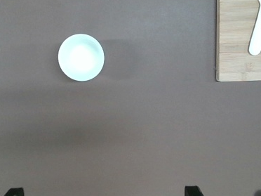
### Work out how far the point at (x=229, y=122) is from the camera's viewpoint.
552 millimetres

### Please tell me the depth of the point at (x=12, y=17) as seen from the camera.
504 millimetres

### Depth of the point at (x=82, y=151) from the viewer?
554 millimetres

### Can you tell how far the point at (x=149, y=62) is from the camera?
527 millimetres

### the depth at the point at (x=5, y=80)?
524 millimetres

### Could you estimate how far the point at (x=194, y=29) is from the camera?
518 millimetres

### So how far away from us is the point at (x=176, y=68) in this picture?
530 millimetres

